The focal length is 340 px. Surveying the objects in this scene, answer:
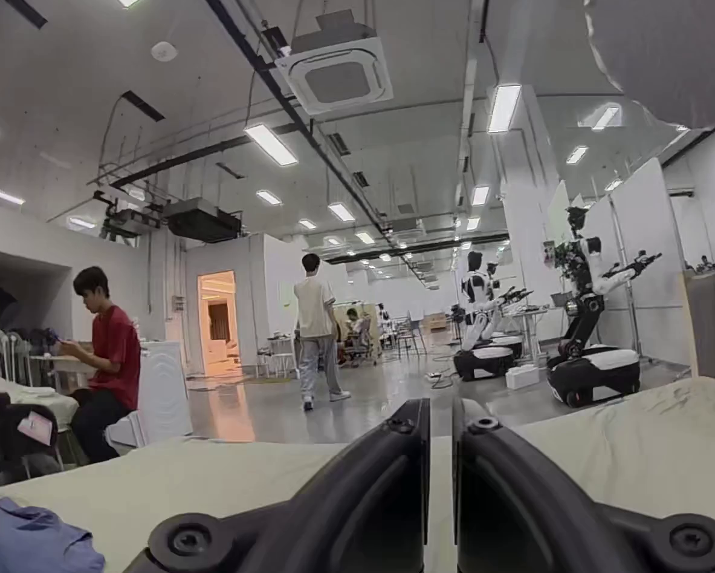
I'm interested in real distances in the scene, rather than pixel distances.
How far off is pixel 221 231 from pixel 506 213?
6.22 metres

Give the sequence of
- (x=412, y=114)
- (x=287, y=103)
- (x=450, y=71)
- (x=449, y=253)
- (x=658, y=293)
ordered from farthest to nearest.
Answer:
(x=449, y=253), (x=412, y=114), (x=450, y=71), (x=287, y=103), (x=658, y=293)

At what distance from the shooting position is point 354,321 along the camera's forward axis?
7508mm

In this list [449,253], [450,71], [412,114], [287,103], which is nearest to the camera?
[287,103]

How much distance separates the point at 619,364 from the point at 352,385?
3799 millimetres

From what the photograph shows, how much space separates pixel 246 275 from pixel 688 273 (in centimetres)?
795.4

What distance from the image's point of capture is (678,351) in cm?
191.6

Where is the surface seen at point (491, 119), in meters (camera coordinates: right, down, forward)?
(1.860, -2.436, 4.317)

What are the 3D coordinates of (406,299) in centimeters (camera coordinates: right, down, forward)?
(118.2, 32.8, 833.0)

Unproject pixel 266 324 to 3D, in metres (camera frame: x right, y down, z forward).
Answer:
(-2.035, 0.841, 7.524)

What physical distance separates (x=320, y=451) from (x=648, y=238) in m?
2.99

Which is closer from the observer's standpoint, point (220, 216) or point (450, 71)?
point (450, 71)

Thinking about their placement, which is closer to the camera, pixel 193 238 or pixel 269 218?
pixel 193 238

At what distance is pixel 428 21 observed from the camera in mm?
4300

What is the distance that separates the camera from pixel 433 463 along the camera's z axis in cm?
79.1

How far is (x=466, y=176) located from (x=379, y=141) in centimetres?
232.8

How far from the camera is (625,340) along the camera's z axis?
2856 mm

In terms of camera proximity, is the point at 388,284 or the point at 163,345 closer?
the point at 163,345

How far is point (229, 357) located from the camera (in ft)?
26.39

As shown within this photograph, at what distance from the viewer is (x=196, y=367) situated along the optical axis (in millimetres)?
7757

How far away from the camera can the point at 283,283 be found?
27.265ft

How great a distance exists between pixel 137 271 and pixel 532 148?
9.27 meters

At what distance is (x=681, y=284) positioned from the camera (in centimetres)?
80.9
